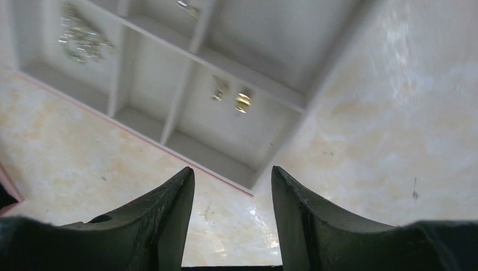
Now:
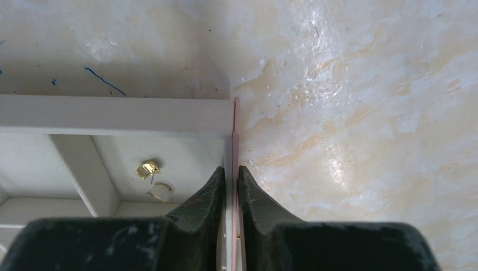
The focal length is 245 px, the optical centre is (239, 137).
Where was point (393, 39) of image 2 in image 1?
out of view
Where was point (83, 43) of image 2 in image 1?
out of view
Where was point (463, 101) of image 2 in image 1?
out of view
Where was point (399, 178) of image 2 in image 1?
out of view
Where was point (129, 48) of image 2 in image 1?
out of view
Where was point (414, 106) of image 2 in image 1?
out of view
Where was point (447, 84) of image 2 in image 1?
out of view
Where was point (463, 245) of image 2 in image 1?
out of view
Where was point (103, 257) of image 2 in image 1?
on the gripper
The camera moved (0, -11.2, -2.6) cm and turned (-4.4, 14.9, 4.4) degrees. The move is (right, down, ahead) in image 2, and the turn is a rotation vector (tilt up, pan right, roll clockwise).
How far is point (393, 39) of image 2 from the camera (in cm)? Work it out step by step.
Same point in image 1: out of view, so can't triangulate
Depth by eye: about 12.4 cm
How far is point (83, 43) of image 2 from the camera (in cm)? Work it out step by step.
Same point in image 1: out of view, so can't triangulate
Depth by eye: about 12.5 cm
